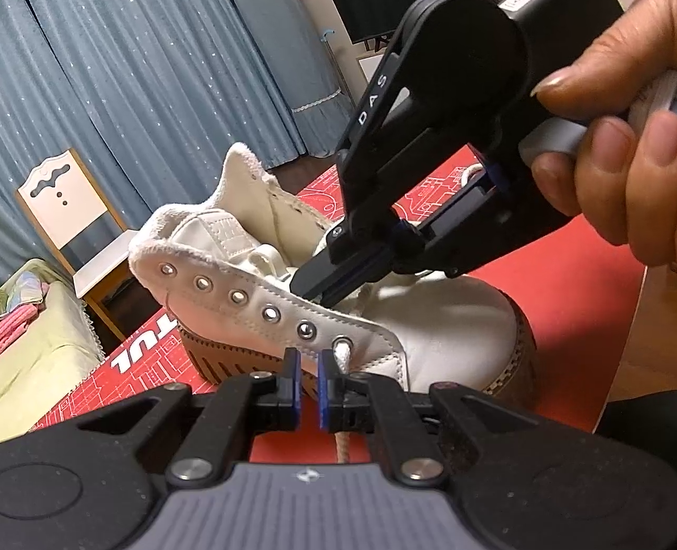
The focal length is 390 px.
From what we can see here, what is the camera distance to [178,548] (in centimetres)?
3.9

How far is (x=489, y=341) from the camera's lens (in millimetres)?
170

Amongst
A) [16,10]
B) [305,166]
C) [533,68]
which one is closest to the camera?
[533,68]

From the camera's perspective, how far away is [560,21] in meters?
0.10

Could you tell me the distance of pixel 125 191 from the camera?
2.06 metres

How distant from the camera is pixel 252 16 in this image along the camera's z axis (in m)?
2.06

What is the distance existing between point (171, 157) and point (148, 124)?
265 millimetres

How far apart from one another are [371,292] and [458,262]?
0.151ft

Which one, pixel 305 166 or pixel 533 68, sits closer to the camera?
pixel 533 68

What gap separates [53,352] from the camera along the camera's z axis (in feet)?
3.31

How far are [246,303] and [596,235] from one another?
0.828ft

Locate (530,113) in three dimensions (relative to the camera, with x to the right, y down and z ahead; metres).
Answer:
(0.072, -0.058, 0.123)

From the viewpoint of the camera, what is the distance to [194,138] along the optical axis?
228.6cm

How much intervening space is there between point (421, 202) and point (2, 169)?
7.515 ft

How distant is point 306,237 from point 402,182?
0.08 meters

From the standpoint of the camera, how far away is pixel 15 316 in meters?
1.25

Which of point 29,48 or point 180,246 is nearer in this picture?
point 180,246

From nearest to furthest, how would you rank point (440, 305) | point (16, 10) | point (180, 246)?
point (180, 246)
point (440, 305)
point (16, 10)

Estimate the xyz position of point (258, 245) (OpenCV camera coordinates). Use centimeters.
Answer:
(-4.2, -1.6, 20.4)

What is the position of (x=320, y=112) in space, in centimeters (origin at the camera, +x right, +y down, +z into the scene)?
(-10.5, -107.2, 243.4)

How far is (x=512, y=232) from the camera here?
161mm

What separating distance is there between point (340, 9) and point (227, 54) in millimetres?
838

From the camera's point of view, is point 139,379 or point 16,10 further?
point 16,10
